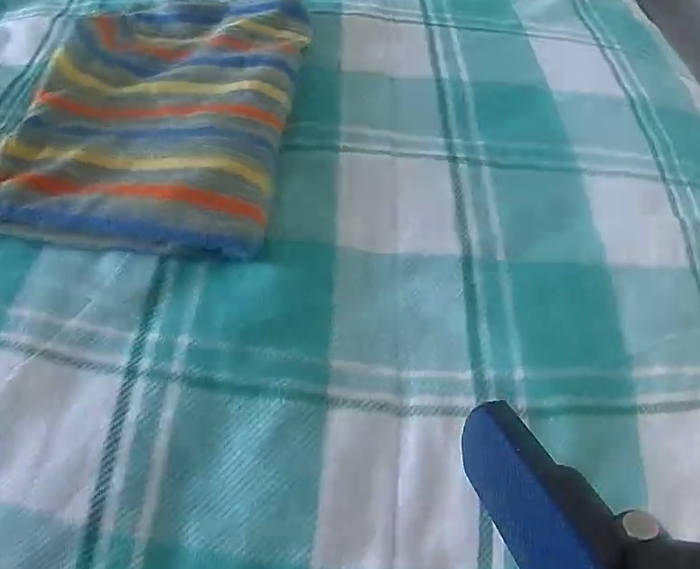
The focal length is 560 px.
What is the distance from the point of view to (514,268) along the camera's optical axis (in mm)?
323

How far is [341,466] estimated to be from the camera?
0.247 meters

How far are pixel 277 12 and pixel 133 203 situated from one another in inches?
8.43

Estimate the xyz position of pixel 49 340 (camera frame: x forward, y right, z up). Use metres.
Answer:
(0.256, -0.153, -0.032)

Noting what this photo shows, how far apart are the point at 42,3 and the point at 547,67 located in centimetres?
49.3

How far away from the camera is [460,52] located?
43.8 cm

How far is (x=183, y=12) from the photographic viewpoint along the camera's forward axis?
1.374 ft

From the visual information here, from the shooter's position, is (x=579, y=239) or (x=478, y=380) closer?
(x=478, y=380)

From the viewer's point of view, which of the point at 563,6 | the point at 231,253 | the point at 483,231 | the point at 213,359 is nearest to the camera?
the point at 213,359

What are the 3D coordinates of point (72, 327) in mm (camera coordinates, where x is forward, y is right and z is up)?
(262, -142, -24)

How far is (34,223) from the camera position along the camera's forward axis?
28.9 cm

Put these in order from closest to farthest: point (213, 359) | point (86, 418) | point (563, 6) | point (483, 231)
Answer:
point (86, 418) < point (213, 359) < point (483, 231) < point (563, 6)

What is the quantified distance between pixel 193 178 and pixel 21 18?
32.9 cm

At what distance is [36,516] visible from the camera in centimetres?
20.7

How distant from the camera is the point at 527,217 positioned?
346 mm

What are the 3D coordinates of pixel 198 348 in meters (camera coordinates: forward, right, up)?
(0.268, -0.074, -0.032)

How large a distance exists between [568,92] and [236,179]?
0.290 meters

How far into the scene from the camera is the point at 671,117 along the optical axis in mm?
416

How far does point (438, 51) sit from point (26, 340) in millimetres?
379

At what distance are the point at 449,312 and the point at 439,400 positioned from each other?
53 mm

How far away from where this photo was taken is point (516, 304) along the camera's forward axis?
12.14 inches

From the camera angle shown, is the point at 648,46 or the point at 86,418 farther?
the point at 648,46

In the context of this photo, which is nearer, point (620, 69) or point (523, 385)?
point (523, 385)
